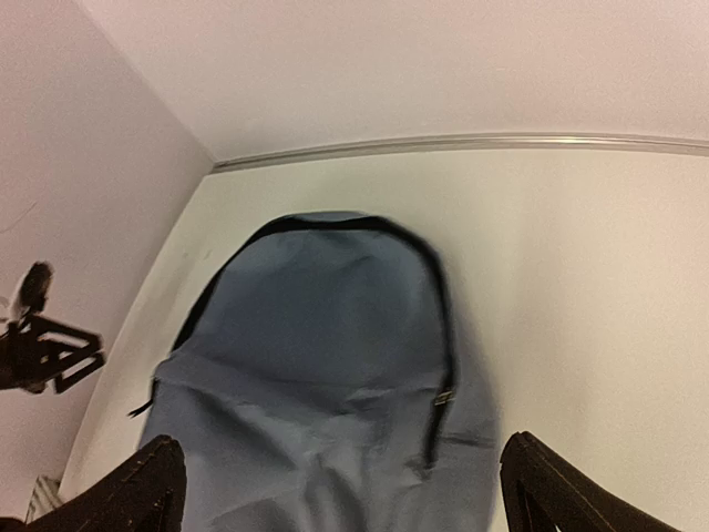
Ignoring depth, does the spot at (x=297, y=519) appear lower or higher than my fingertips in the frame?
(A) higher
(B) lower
(B)
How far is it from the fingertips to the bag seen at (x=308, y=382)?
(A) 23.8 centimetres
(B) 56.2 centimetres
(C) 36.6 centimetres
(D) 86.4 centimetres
(A)
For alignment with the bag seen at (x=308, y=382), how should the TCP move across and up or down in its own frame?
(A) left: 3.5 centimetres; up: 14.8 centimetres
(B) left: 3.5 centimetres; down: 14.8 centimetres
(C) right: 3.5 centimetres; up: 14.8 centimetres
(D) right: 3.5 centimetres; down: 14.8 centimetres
(B)
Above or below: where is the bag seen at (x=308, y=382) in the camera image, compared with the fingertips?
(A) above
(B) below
(A)
